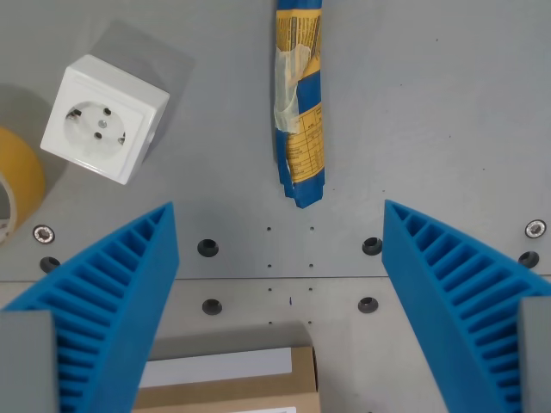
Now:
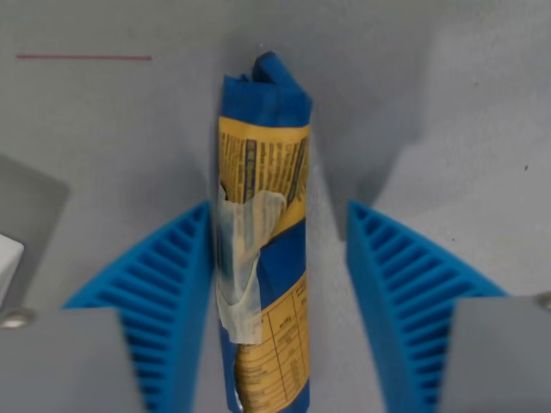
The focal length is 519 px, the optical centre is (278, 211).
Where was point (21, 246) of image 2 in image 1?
[168, 95]
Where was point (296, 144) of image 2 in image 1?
[315, 18]
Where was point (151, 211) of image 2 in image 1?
[237, 72]
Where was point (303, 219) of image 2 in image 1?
[318, 71]
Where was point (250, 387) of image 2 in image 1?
[293, 160]
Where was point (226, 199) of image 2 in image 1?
[281, 51]
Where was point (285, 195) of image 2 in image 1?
[310, 48]
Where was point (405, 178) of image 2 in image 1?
[373, 48]
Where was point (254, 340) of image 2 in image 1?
[295, 131]
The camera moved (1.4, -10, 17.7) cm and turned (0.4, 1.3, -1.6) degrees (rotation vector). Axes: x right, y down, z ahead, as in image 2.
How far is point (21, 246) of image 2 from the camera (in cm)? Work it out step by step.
Same point in image 1: (168, 95)
Lens distortion: small
With the camera's turn undone = (168, 95) rotated by (-0.4, -1.3, 1.6) degrees = (159, 95)
Disparity in y = 95 - 246 = -151 px
Pixels from centre = 95 - 211 = -116 px
Depth = (focal length × move down - pixels from centre × move ahead) / disparity = (519 × (-10) - (-116) × 17.7) / (-151) = (-5190 - (-2053.2)) / (-151) = -3136.8 / (-151) = 20.8 cm
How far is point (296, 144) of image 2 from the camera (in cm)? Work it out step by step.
Same point in image 1: (315, 18)
Lens distortion: small
With the camera's turn undone = (315, 18) rotated by (-0.4, -1.3, 1.6) degrees = (308, 23)
Disparity in y = 23 - 144 = -121 px
Pixels from centre = 23 - 211 = -188 px
Depth = (focal length × move down - pixels from centre × move ahead) / disparity = (519 × (-10) - (-188) × 17.7) / (-121) = (-5190 - (-3327.6)) / (-121) = -1862.4 / (-121) = 15.4 cm
